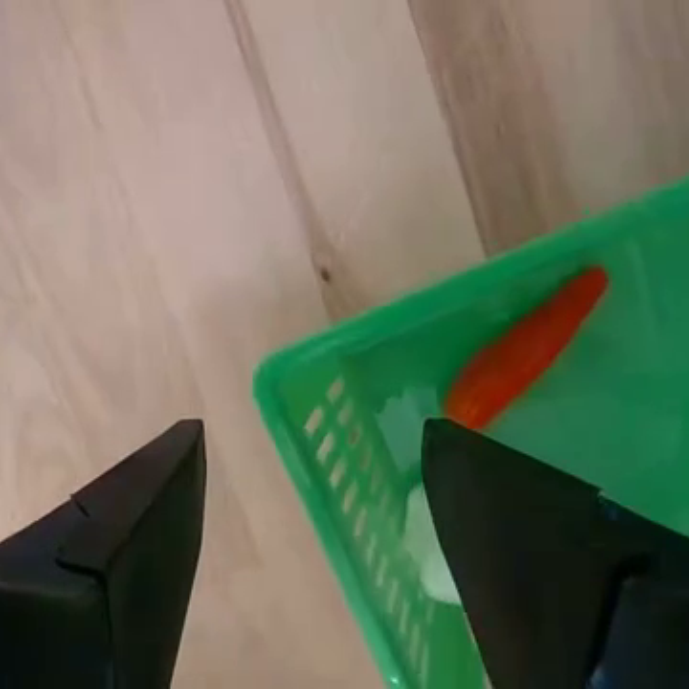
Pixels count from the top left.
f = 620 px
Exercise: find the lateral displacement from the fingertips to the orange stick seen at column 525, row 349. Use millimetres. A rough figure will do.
63 millimetres to the right.
